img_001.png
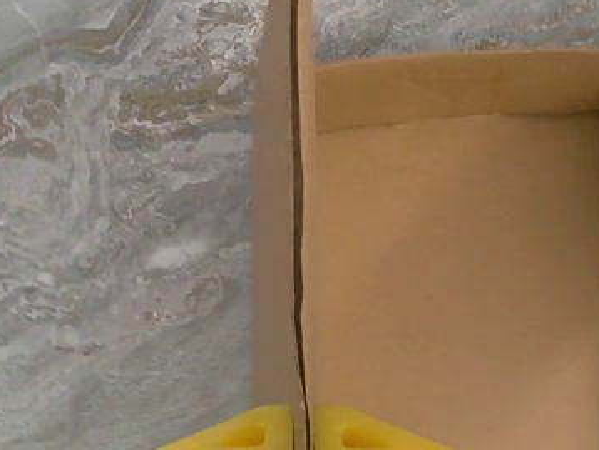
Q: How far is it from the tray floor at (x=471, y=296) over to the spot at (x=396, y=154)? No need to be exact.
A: 0.08 m.
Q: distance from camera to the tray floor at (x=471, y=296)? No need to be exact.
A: 0.31 m.
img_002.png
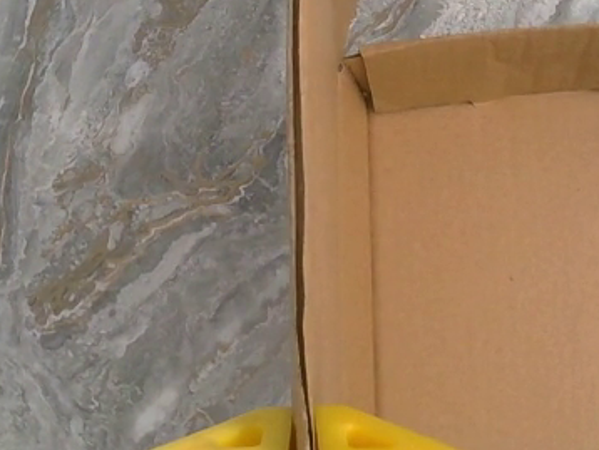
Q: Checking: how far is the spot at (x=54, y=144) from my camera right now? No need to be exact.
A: 0.38 m.
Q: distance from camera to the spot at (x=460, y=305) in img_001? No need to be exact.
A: 0.31 m.
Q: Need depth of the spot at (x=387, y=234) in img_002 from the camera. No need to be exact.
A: 0.32 m.
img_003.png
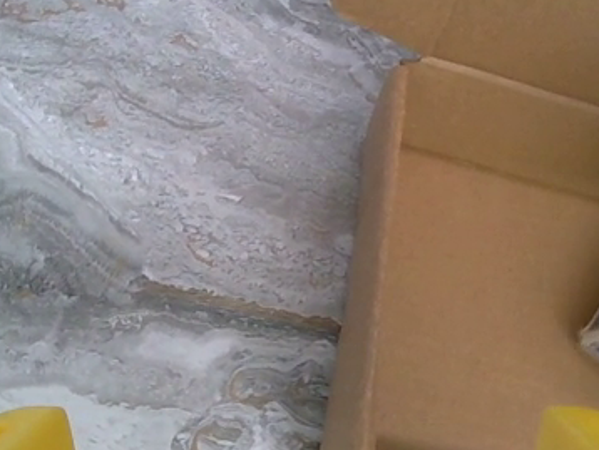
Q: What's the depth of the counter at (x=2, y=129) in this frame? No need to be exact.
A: 0.27 m.
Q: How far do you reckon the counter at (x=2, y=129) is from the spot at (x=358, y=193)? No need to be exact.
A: 0.16 m.
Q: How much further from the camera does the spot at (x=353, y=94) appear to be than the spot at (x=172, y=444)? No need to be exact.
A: 0.09 m.
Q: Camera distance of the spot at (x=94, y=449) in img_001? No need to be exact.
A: 0.32 m.
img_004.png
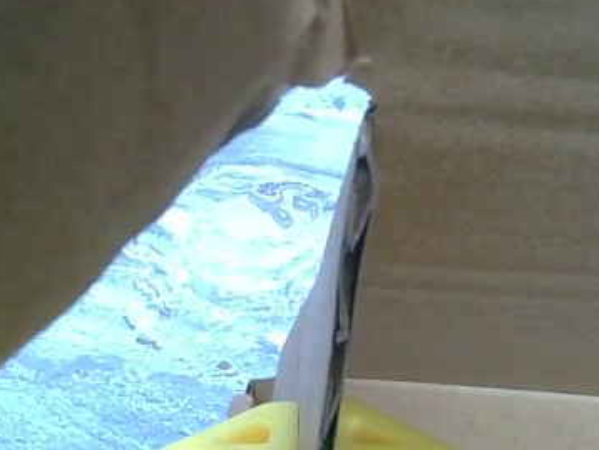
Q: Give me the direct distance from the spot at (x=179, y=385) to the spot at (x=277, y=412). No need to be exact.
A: 0.17 m.
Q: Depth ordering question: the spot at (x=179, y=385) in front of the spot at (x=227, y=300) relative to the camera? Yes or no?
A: Yes.
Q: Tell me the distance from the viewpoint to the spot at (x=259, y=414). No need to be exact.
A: 0.09 m.
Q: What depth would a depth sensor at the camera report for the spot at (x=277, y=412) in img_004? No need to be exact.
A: 0.09 m.
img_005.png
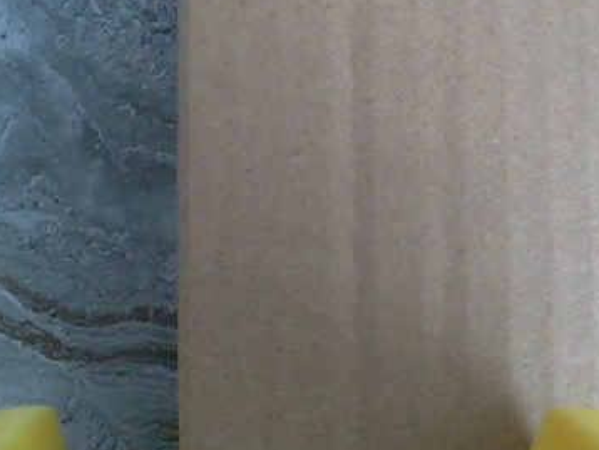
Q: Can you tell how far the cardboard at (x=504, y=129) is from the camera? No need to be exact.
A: 0.10 m.
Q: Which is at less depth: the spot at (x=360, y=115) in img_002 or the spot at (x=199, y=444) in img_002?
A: The spot at (x=199, y=444) in img_002.
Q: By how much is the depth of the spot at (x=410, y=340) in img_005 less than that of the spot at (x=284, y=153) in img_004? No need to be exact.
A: 0.33 m.
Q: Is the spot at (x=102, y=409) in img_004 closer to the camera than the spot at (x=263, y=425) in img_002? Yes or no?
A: No.
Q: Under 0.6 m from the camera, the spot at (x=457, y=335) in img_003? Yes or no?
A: Yes.
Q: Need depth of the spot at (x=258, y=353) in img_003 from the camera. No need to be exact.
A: 0.25 m.
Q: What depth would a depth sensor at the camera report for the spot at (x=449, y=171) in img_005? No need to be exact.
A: 0.10 m.
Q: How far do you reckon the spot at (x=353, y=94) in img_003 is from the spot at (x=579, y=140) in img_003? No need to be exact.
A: 0.11 m.
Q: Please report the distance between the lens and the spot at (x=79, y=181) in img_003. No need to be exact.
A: 0.27 m.
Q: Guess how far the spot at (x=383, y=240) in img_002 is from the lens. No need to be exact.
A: 0.32 m.
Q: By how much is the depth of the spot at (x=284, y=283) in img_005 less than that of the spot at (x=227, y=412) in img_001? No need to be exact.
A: 0.23 m.
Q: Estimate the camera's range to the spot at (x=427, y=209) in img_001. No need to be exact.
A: 0.32 m.
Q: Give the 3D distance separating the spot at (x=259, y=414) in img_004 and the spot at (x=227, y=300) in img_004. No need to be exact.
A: 0.21 m.
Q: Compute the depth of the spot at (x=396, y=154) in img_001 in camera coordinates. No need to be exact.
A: 0.33 m.
